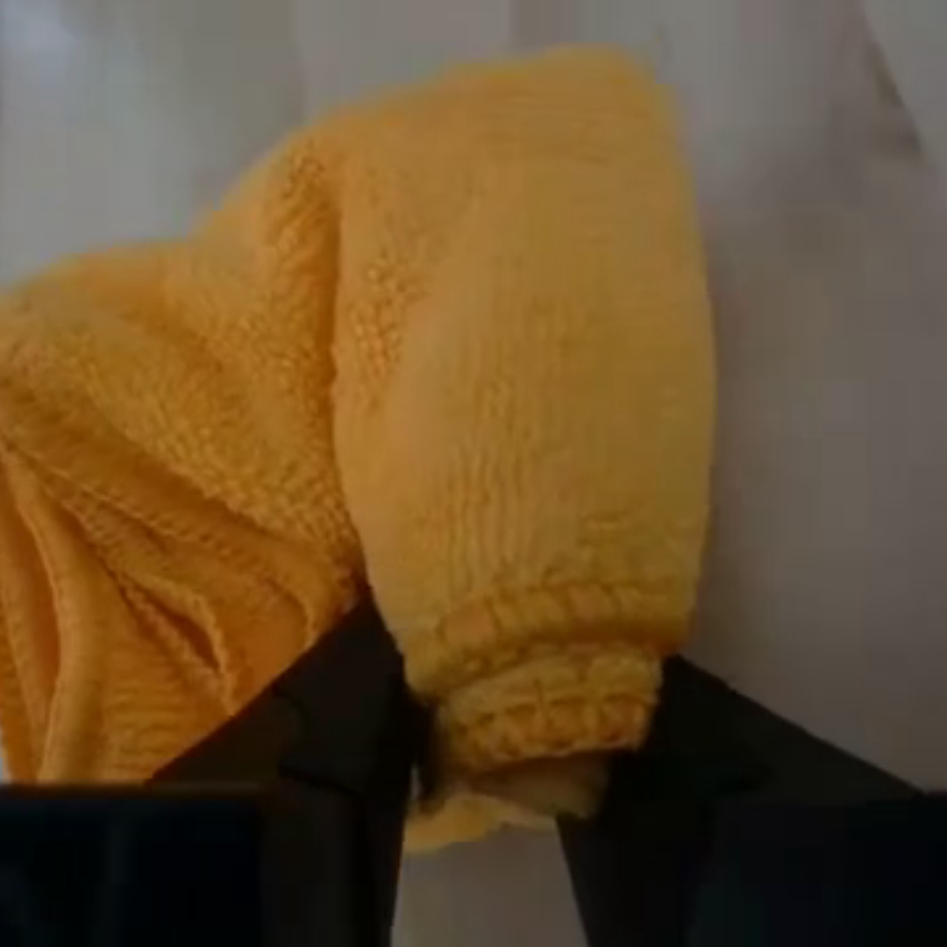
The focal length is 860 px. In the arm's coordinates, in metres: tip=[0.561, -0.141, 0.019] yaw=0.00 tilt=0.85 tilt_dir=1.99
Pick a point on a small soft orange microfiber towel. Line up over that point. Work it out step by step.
Small soft orange microfiber towel: at (456, 395)
Spot straight below the gripper: (487, 630)
Error right in the picture ≈ 0.010 m, after correcting for the viewing angle (in raw pixels, the point is left of the landing spot)
Error up in the picture ≈ 0.015 m
Picture right, in the arm's axes = (cos(yaw), sin(yaw)) = (cos(0.00), sin(0.00)) = (1.000, 0.000)
Picture up, in the arm's axes = (-sin(yaw), cos(yaw)) = (0.000, 1.000)
Move = error right × picture right + error up × picture up = 0.010 × (1.000, 0.000) + 0.015 × (0.000, 1.000) = (0.010, 0.015) m
New position = tip + move = (0.561, -0.141) + (0.010, 0.015) = (0.571, -0.126) m
Length of the move = √(0.010² + 0.015²) = 0.018 m
Lined up already (within 0.02 m)? 0.018 < 0.02, so yes
